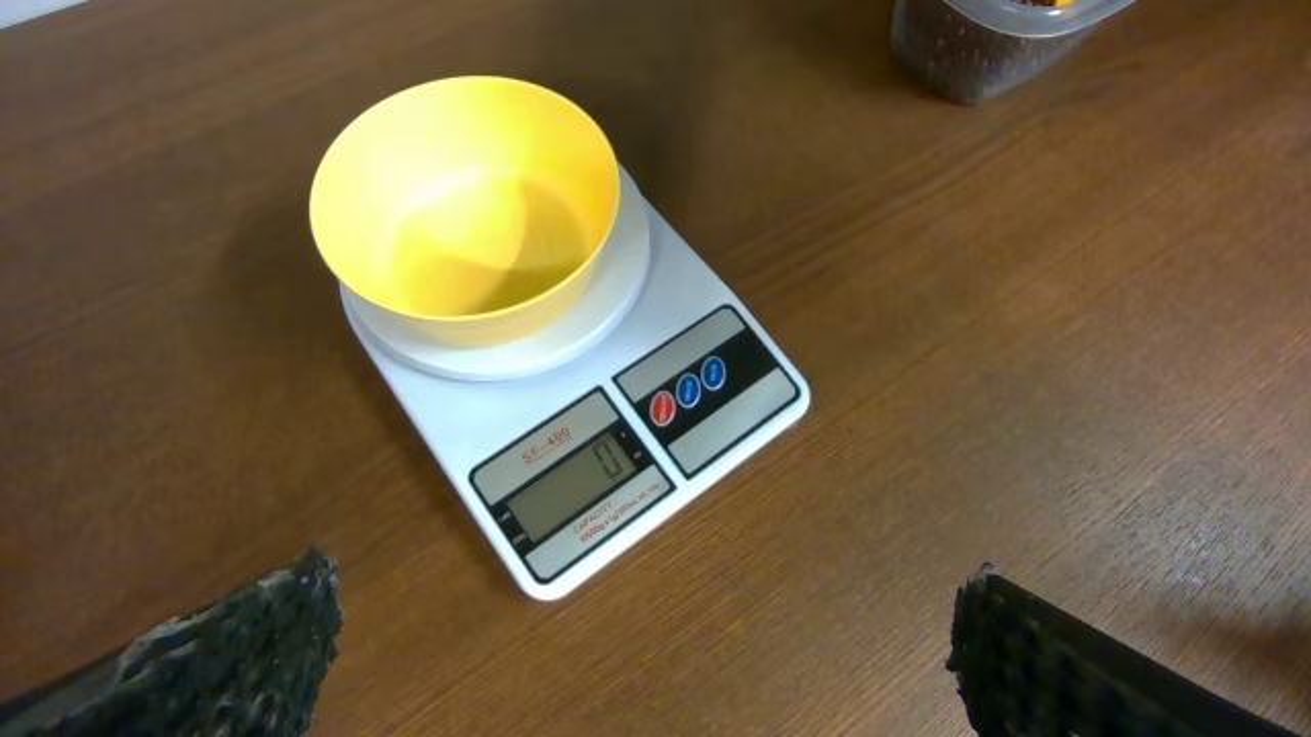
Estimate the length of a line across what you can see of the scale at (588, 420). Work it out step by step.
Real span ≈ 15.0 cm
Opposite edges: (435, 454), (707, 268)
Span in pixels = √((707 - 435)² + (454 - 268)²) = 330 px
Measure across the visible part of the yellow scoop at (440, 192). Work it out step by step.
Real span ≈ 11.6 cm
Opposite edges: (330, 146), (596, 257)
Span in pixels = √((596 - 330)² + (257 - 146)²) = 288 px
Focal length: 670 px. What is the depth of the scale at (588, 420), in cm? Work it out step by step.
Distance = focal length · real span / span in pixels = 670 · 15.0 / 330 = 30.5 cm
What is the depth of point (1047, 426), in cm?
32.1
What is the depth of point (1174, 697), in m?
0.062
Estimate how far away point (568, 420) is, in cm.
28.6
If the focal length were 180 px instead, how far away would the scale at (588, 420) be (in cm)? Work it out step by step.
Distance = focal length · real span / span in pixels = 180 · 15.0 / 330 = 8.2 cm
